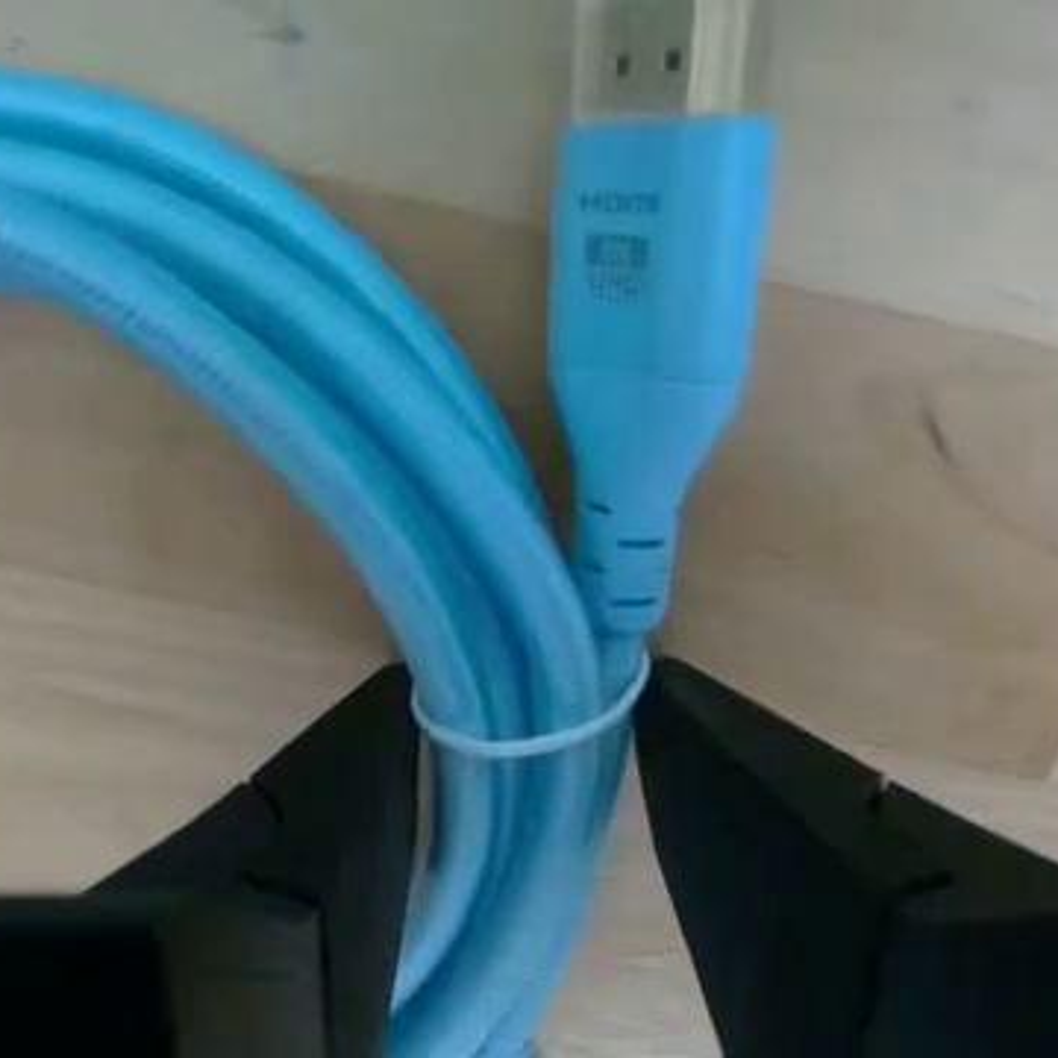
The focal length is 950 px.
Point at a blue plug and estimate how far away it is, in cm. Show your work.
Position in the image: (656, 280)
Edge pixels: (550, 340), (749, 349)
Apparent size = √((749 - 550)² + (349 - 340)²) = 199 px
True size ≈ 1.7 cm
Depth = focal length × true size / apparent size = 950 × 1.7 / 199 = 8.1 cm
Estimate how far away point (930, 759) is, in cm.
10.7
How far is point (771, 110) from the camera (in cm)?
8.3
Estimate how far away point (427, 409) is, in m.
0.083
